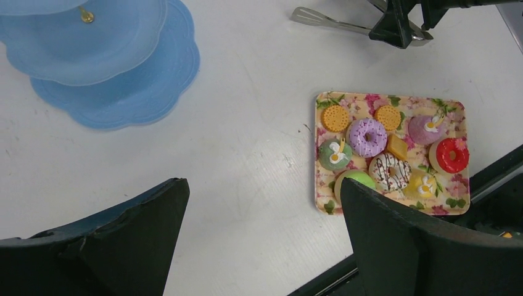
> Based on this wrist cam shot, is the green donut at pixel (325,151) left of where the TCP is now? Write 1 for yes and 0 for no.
0
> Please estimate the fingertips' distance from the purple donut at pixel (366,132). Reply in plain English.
My estimate: 35.3 cm.
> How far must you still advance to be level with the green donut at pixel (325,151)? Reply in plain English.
I'd say 20.4 cm.
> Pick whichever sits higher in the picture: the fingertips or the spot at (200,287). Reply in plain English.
In the picture, the fingertips appear higher than the spot at (200,287).
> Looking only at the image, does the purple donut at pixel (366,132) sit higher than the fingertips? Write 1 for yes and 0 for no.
1.
